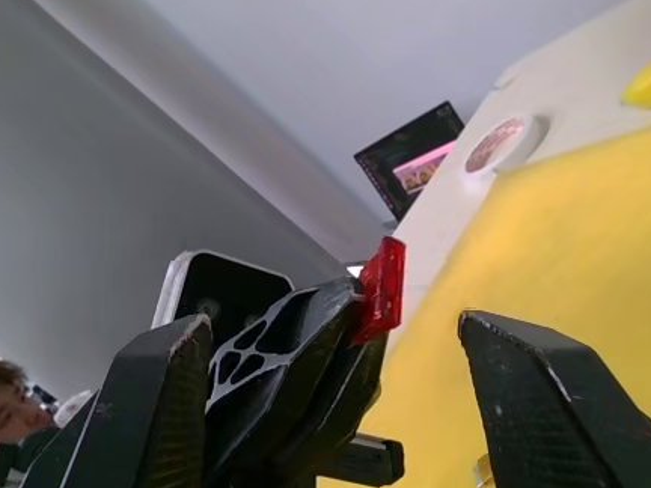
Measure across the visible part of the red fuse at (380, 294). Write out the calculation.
Real size ≈ 1.9 cm
Edges: (376, 337), (386, 236)
Apparent size = √((386 - 376)² + (337 - 236)²) = 101 px
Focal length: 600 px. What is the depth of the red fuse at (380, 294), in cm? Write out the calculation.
Distance = focal length · real size / apparent size = 600 · 1.9 / 101 = 11.3 cm
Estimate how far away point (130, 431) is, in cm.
6.5
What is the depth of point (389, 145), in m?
1.135
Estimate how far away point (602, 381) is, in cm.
7.1
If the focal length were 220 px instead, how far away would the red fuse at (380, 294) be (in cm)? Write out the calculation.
Distance = focal length · real size / apparent size = 220 · 1.9 / 101 = 4.1 cm
